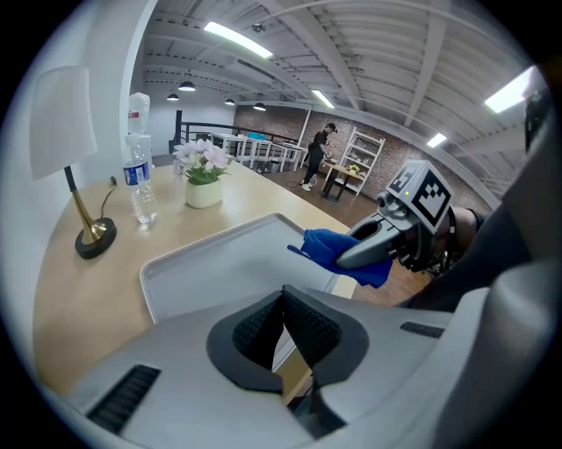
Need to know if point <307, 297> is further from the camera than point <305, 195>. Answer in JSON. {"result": false}
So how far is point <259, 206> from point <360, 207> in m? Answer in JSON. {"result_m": 3.579}
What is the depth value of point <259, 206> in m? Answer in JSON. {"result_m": 0.484}
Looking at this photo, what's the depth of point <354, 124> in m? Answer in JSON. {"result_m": 3.633}
